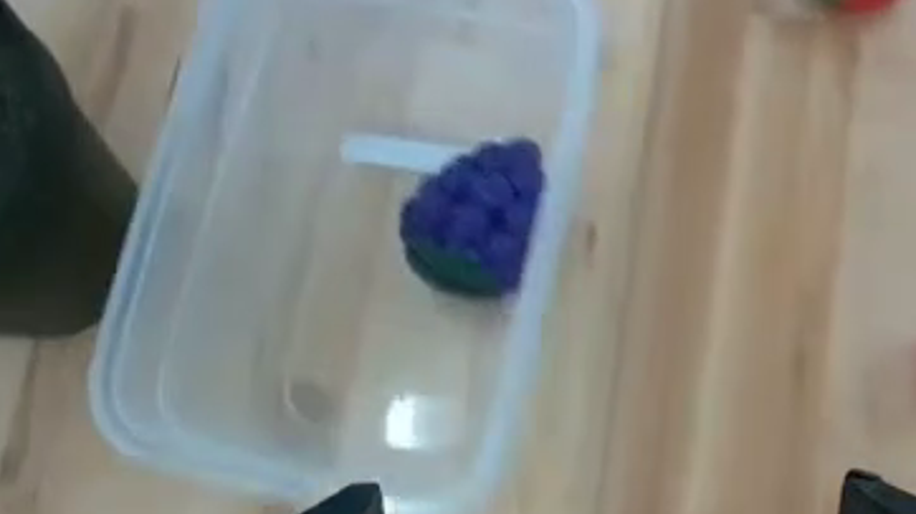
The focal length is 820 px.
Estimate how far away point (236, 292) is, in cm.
32.2
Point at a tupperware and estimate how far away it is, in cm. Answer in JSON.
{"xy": [221, 289], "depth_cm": 32.3}
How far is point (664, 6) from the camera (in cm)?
33.4
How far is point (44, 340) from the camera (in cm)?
32.3
